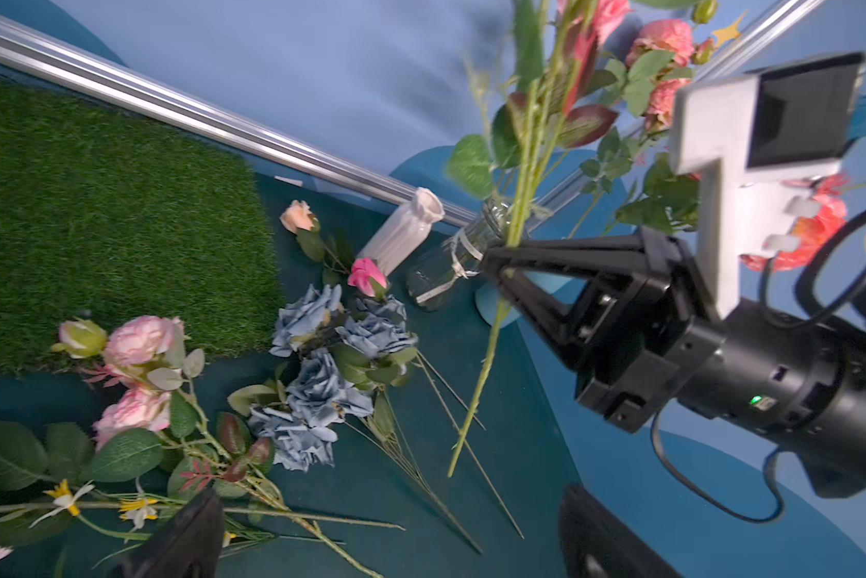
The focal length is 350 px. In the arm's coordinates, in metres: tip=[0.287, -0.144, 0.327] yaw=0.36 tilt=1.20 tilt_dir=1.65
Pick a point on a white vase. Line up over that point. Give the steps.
White vase: pixel (405, 228)
Going straight down, the gripper lands at: (184, 544)
Offset right in the image ≈ 0.149 m
Offset up in the image ≈ 0.334 m
Image right, in the arm's axes = (cos(yaw), sin(yaw)) = (cos(0.36), sin(0.36)) = (0.936, 0.352)
Image up, in the arm's axes = (-sin(yaw), cos(yaw)) = (-0.352, 0.936)
Move = offset right × image right + offset up × image up = 0.149 × (0.936, 0.352) + 0.334 × (-0.352, 0.936) = (0.022, 0.365) m
Target = tip + move = (0.287, -0.144) + (0.022, 0.365) = (0.309, 0.221) m
Distance to move = √(0.022² + 0.365²) = 0.366 m
Lined up already (within 0.02 m)? 0.366 ≥ 0.02, so no
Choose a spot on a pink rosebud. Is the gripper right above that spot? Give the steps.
Pink rosebud: pixel (141, 409)
Going straight down, the gripper lands at: (184, 544)
Offset right in the image ≈ -0.066 m
Offset up in the image ≈ 0.083 m
Image right, in the arm's axes = (cos(yaw), sin(yaw)) = (cos(0.36), sin(0.36)) = (0.936, 0.352)
Image up, in the arm's axes = (-sin(yaw), cos(yaw)) = (-0.352, 0.936)
Move = offset right × image right + offset up × image up = -0.066 × (0.936, 0.352) + 0.083 × (-0.352, 0.936) = (-0.091, 0.054) m
Target = tip + move = (0.287, -0.144) + (-0.091, 0.054) = (0.196, -0.090) m
Distance to move = √((-0.091)² + 0.054²) = 0.106 m
Lined up (within 0.02 m)? 0.106 ≥ 0.02, so no
